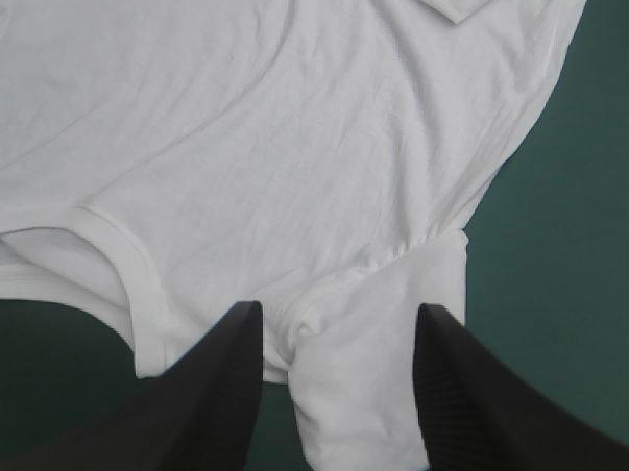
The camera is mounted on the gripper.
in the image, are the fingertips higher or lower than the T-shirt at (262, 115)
In the image, the fingertips appear lower than the T-shirt at (262, 115).
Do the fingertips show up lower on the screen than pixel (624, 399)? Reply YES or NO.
NO.
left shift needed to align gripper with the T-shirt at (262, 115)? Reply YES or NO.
YES
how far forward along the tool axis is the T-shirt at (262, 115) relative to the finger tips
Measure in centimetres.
Still 28.2 centimetres.
